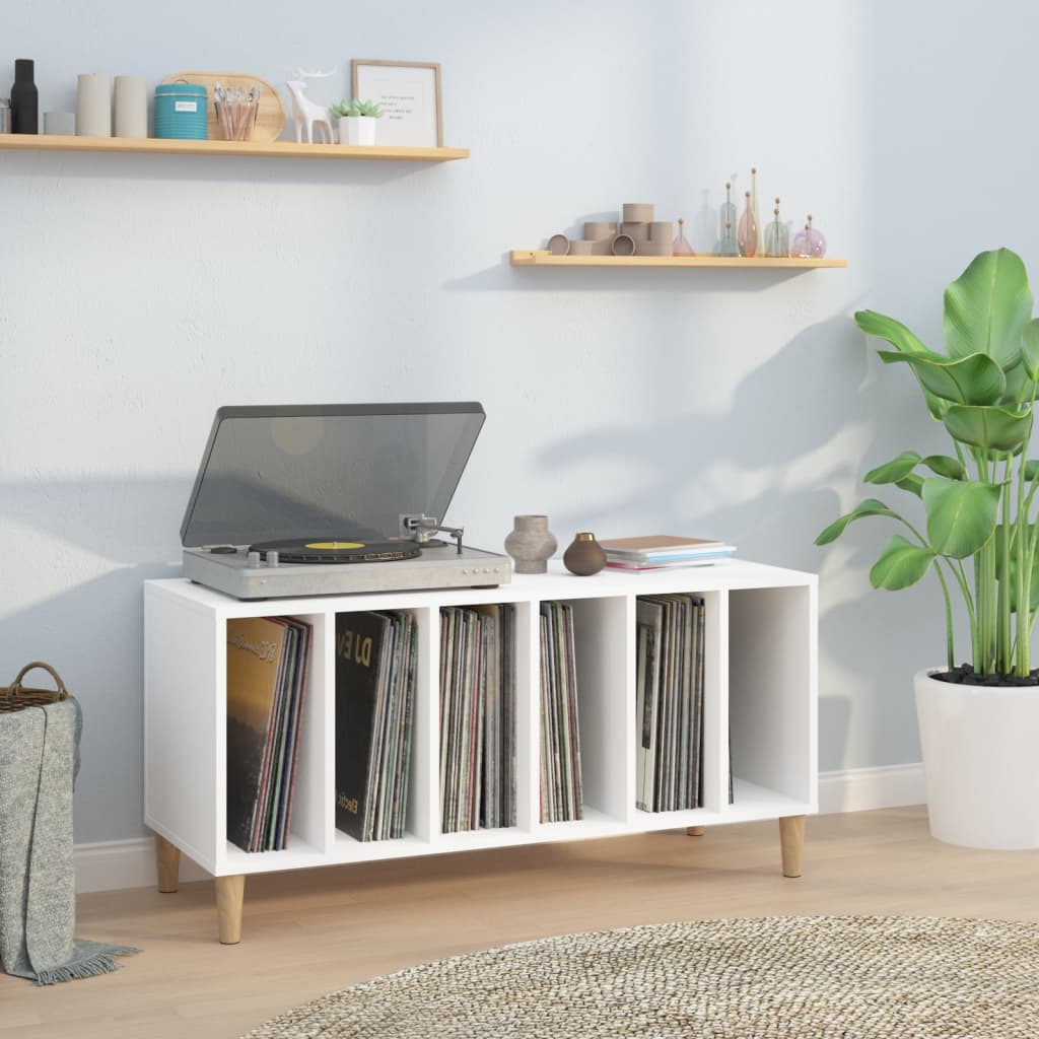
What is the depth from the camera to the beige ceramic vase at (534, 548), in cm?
344.1
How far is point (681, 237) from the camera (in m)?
3.793
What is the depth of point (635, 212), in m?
3.721
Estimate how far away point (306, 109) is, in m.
3.404
